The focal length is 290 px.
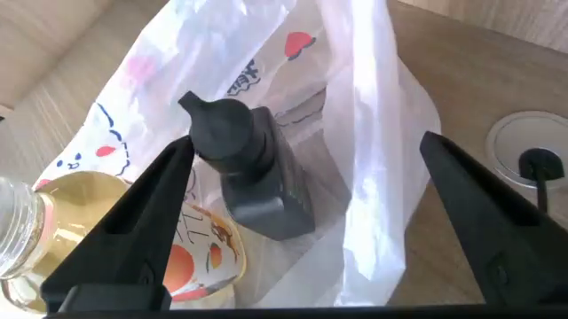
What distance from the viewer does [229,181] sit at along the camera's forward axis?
0.163 m

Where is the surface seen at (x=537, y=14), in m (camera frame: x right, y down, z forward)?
(0.168, -0.094, 0.190)

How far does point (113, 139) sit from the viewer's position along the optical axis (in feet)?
0.580

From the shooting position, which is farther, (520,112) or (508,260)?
(520,112)

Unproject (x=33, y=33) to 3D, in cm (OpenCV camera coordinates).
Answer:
(-37.6, -18.8, 43.2)

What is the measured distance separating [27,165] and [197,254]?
345 mm

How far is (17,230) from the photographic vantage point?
0.104m

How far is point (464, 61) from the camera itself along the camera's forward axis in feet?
0.804

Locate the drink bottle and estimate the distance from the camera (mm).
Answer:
(192, 239), 173 mm

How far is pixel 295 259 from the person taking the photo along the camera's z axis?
214 mm

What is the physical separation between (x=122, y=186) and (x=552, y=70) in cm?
29.4

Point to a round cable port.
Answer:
(532, 155)

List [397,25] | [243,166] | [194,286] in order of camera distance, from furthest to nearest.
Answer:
[397,25] → [194,286] → [243,166]

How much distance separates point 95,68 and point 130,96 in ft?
1.050

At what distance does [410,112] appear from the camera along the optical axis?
7.81 inches

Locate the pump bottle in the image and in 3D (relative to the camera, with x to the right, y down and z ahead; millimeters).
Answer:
(253, 173), at (-16, 8, 155)

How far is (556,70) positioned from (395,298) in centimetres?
19.9

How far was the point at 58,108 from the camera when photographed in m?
0.404

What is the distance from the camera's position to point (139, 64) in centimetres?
16.7

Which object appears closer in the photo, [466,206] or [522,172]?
[466,206]
